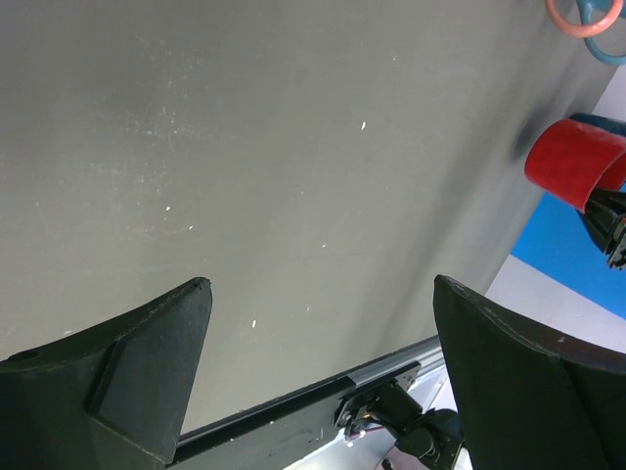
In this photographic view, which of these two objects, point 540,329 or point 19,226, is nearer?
point 540,329

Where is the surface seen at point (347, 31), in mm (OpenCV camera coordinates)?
(19, -128, 239)

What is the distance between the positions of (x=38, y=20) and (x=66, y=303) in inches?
5.54

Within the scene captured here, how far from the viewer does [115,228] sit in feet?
0.68

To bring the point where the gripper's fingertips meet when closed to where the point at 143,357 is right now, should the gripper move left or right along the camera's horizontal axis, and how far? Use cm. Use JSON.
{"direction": "left", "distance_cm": 4.5}

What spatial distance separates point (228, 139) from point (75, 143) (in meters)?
0.08

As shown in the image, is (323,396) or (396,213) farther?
(323,396)

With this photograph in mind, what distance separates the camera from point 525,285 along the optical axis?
71.1 cm

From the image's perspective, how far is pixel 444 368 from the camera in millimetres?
793

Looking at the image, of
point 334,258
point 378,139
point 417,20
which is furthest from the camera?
point 334,258

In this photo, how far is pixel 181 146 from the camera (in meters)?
0.21

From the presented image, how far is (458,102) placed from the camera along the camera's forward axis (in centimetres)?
35.4

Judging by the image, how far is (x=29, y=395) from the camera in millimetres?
60

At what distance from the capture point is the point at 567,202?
45.4 cm

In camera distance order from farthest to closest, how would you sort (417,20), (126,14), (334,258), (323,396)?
(323,396), (334,258), (417,20), (126,14)

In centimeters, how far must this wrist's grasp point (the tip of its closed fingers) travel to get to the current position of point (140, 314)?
6.7

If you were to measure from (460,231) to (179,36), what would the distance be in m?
0.42

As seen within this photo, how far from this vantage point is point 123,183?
199mm

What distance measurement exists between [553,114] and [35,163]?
1.894 ft

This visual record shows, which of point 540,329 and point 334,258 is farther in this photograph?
point 334,258

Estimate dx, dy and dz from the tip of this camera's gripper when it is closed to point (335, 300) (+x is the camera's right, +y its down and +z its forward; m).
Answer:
(0.016, 0.046, 0.241)

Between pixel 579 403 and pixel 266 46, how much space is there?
0.693 feet

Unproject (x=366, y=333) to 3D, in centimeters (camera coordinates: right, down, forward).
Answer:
(6.1, 12.3, 48.0)

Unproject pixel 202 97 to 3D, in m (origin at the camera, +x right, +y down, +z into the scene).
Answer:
(-0.061, -0.074, 0.203)

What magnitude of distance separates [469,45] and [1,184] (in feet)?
1.12

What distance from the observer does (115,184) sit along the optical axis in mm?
196

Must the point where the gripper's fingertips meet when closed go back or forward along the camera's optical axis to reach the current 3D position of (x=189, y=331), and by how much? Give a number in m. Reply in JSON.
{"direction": "back", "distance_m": 0.023}
